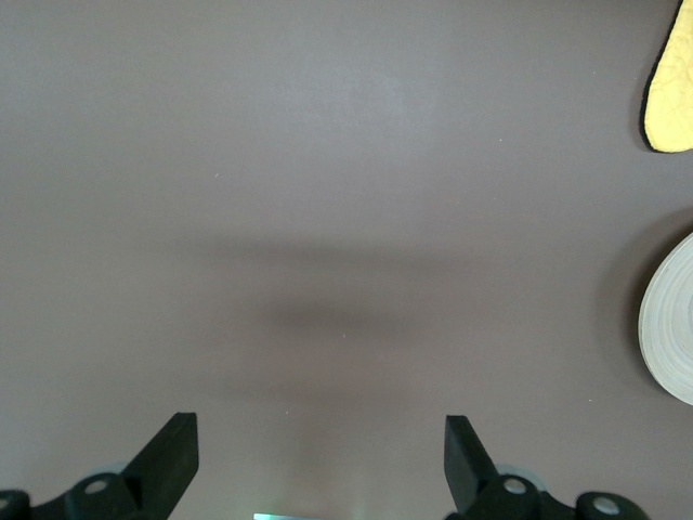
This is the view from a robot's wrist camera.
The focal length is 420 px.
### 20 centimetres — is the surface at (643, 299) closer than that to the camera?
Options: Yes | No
No

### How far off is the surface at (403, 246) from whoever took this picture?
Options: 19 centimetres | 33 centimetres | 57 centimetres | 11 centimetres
57 centimetres

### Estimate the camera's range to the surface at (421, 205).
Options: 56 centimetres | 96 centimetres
56 centimetres

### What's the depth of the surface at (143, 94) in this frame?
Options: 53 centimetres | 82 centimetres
53 centimetres

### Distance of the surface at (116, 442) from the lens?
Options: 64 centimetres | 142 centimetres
64 centimetres

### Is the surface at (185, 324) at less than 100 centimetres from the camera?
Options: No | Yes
Yes

